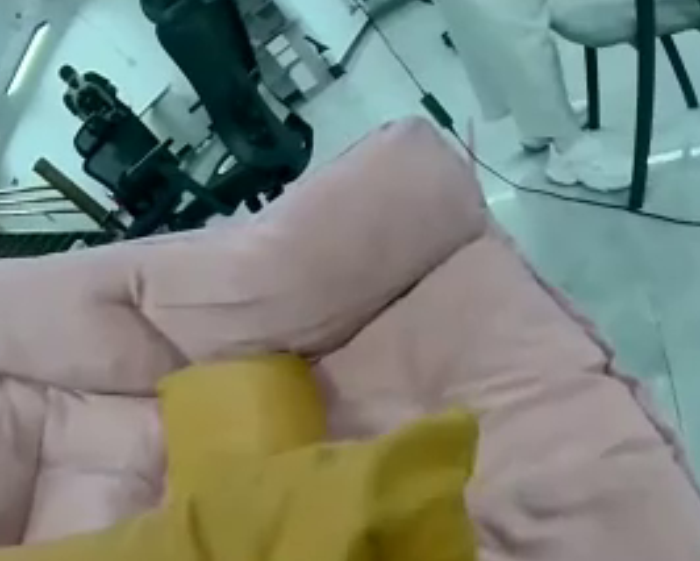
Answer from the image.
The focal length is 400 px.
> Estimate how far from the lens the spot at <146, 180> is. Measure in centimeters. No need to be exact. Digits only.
255
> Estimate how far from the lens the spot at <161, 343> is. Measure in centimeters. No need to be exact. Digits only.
48
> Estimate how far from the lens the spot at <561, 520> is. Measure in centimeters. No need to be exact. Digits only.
24
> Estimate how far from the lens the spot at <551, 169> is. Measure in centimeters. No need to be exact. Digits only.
117
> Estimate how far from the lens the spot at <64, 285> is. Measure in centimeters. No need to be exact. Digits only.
45
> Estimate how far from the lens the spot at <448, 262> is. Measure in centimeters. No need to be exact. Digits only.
45
